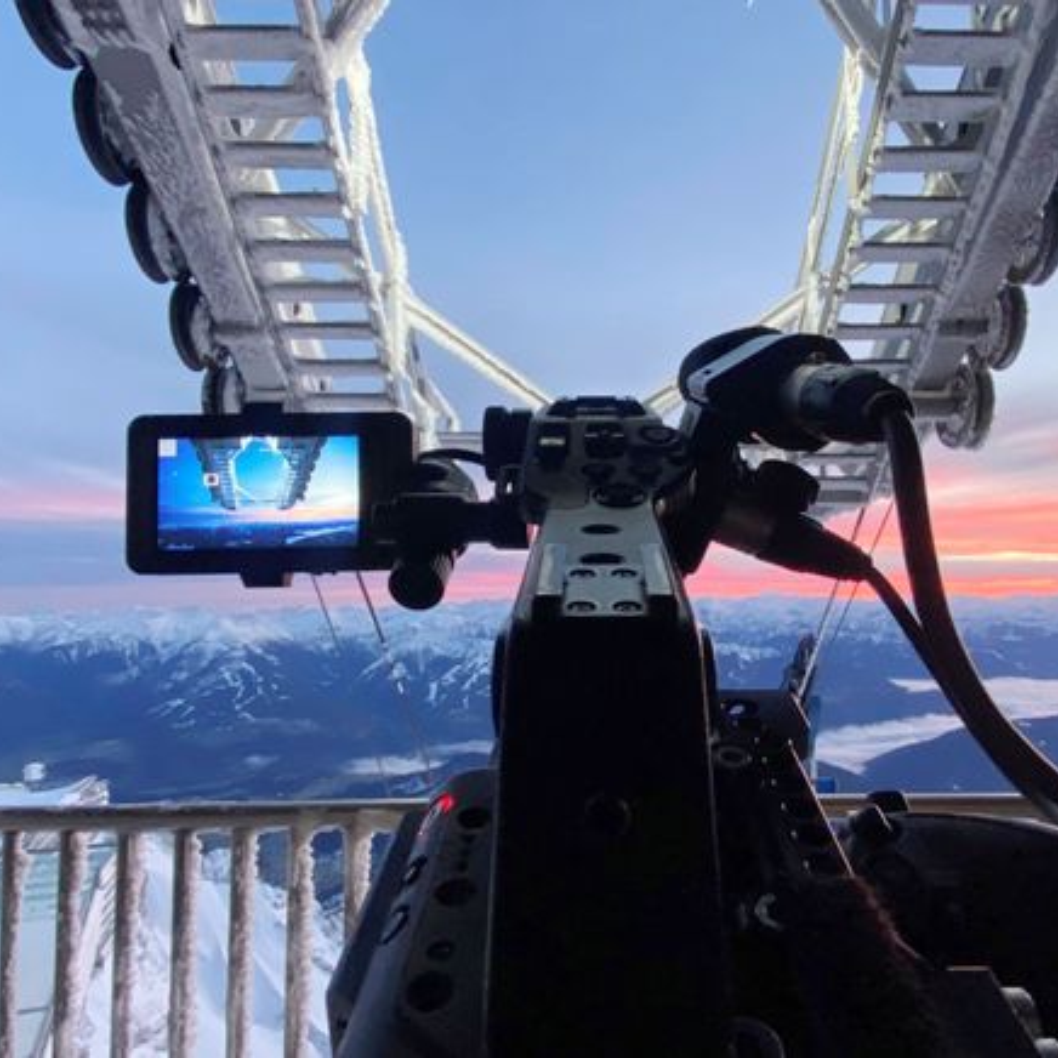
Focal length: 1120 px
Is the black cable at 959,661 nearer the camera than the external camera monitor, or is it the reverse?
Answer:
the black cable
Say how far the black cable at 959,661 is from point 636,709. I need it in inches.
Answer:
5.5 inches
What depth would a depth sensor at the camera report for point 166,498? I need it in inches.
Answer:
18.5 inches
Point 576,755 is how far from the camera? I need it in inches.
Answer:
10.6 inches
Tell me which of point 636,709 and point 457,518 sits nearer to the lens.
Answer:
point 636,709
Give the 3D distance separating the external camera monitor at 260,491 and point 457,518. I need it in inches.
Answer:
3.7 inches
